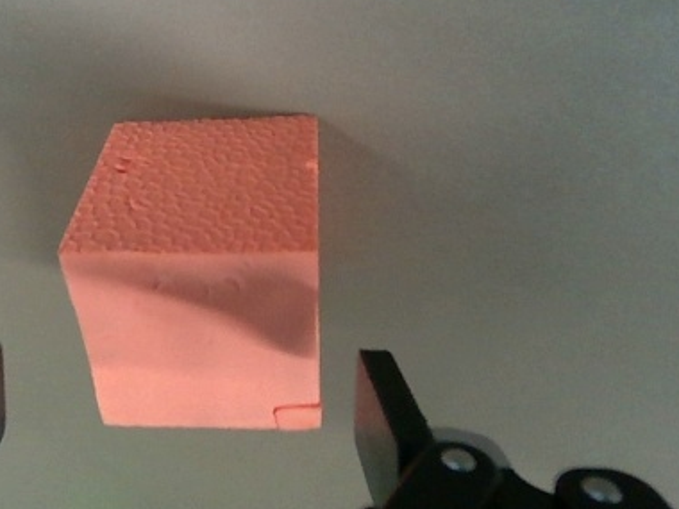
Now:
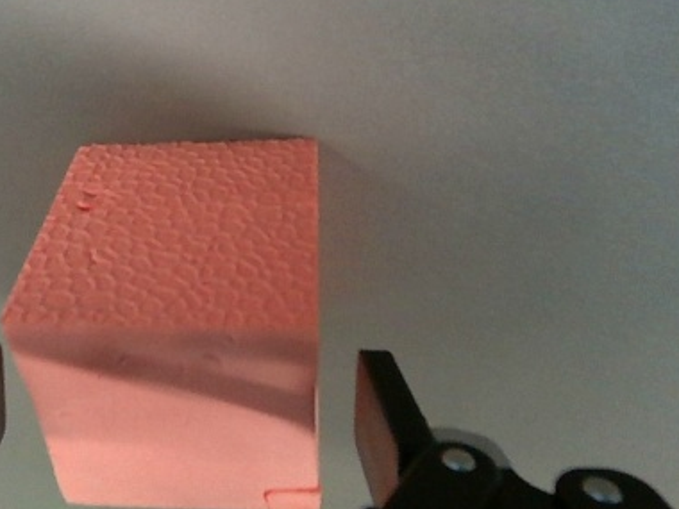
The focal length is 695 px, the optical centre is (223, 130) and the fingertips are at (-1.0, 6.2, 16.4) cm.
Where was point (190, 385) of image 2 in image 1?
[212, 308]
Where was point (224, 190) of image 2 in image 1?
[239, 154]
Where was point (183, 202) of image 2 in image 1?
[205, 164]
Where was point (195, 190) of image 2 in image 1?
[215, 155]
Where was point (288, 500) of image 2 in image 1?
[294, 416]
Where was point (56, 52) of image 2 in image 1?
[93, 42]
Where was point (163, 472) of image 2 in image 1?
[188, 392]
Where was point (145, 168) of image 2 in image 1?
[172, 139]
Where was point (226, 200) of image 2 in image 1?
[240, 162]
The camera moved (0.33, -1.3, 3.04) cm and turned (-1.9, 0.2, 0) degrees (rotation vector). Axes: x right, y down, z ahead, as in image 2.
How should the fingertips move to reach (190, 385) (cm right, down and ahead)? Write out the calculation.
In image 1: (212, 308)
Lens distortion: small
Corrected for the turn = (212, 308) rotated by (1.9, -0.2, 0) degrees = (210, 284)
Shift in y = 284 - 385 = -101 px
Pixels from centre = 284 - 130 = 154 px
Depth = (focal length * move down - pixels from centre * move ahead) / shift = (695 * (-1.3) - 154 * 3.04) / (-101) = (-903.5 - 468.16) / (-101) = -1371.66 / (-101) = 13.6 cm
Right of the camera = (x - centre x) * depth / focal length = (190 - 223) * 13.6 / 695 = -0.6 cm
Down from the camera = (y - centre y) * depth / focal length = (385 - 130) * 13.6 / 695 = 5.0 cm
From the fingertips = (right, down, depth) - fingertips = (-0.6, 5.0, 13.6) - (-1.0, 6.2, 16.4) = (0.4, -1.2, -2.8) cm
Is that point where the fingertips would close? maybe
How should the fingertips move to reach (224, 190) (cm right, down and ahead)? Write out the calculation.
In image 1: (239, 154)
Lens distortion: small
Corrected for the turn = (239, 154) rotated by (1.9, -0.2, 0) degrees = (237, 131)
Shift in y = 131 - 190 = -59 px
Pixels from centre = 131 - 130 = 1 px
Depth = (focal length * move down - pixels from centre * move ahead) / shift = (695 * (-1.3) - 1 * 3.04) / (-59) = (-903.5 - 3.04) / (-59) = -906.54 / (-59) = 15.4 cm
Right of the camera = (x - centre x) * depth / focal length = (224 - 223) * 15.4 / 695 = 0.0 cm
Down from the camera = (y - centre y) * depth / focal length = (190 - 130) * 15.4 / 695 = 1.3 cm
From the fingertips = (right, down, depth) - fingertips = (0.0, 1.3, 15.4) - (-1.0, 6.2, 16.4) = (1.0, -4.9, -1.0) cm
Is that point where the fingertips would close? no
